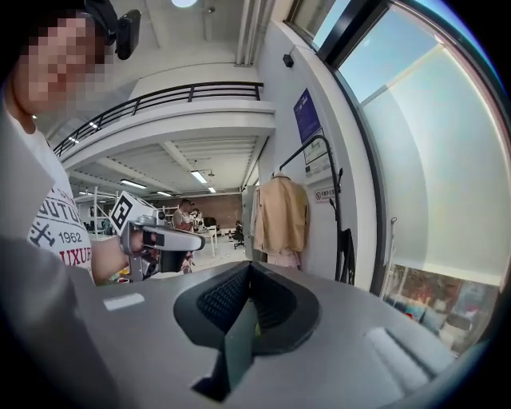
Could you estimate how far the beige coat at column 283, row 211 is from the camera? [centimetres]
113.7
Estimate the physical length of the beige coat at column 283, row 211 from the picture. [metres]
0.727
